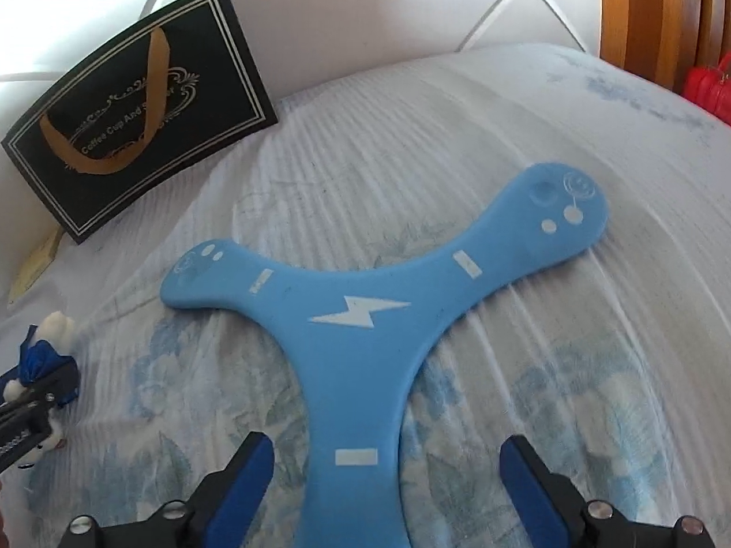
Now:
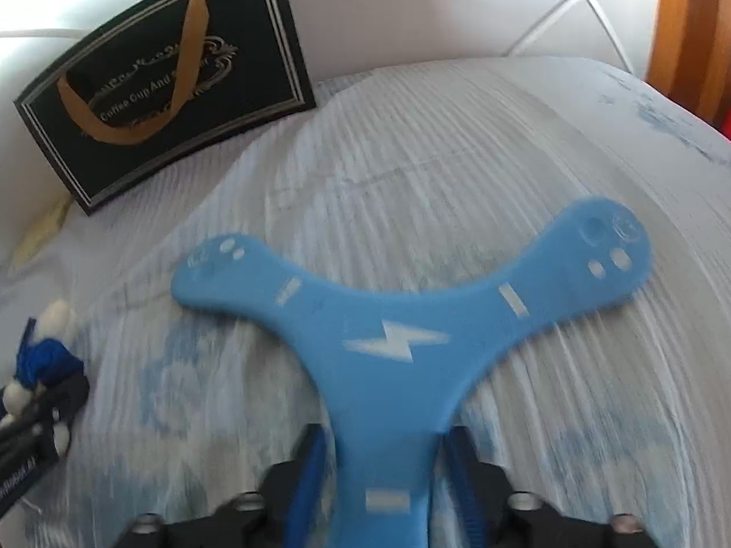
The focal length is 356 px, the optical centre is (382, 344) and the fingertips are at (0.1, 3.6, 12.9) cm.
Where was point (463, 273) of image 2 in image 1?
[414, 247]
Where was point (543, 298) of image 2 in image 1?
[496, 259]
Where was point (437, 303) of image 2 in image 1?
[395, 275]
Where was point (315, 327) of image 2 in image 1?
[284, 309]
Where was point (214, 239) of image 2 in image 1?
[196, 247]
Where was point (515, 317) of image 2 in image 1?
[470, 279]
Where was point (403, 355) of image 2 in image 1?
[365, 324]
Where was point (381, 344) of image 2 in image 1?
[344, 317]
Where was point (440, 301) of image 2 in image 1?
[398, 273]
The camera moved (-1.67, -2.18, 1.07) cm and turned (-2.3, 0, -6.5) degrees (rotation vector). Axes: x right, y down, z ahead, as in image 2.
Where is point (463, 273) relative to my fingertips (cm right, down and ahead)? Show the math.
In image 1: (414, 247)
Lens distortion: small
Without the rotation = (414, 247) rotated by (2.3, 0, 6.5) degrees = (426, 236)
Disparity in x = 426 - 463 = -37 px
Pixels from centre = 426 - 382 = 44 px
Depth = (focal length × move right - pixels from centre × move ahead) / disparity = (356 × (-1.67) - 44 × 1.07) / (-37) = (-594.52 - 47.08) / (-37) = -641.6 / (-37) = 17.3 cm
Right of the camera ≈ 4.1 cm
Down from the camera ≈ -3.6 cm
From the fingertips = (right, down, depth) - fingertips = (4.1, -3.6, 17.3) - (0.1, 3.6, 12.9) = (4.0, -7.2, 4.4) cm
Between the fingers? no
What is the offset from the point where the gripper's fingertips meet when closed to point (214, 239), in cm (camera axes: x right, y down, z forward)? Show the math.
In image 1: (196, 247)
Lens distortion: too large to triangulate
Estimated depth ≈ 17.6 cm
Right of the camera ≈ -9.3 cm
Down from the camera ≈ -5.9 cm
From the fingertips = (right, down, depth) - fingertips = (-9.3, -5.9, 17.6) - (0.1, 3.6, 12.9) = (-9.4, -9.5, 4.7) cm
Between the fingers? no
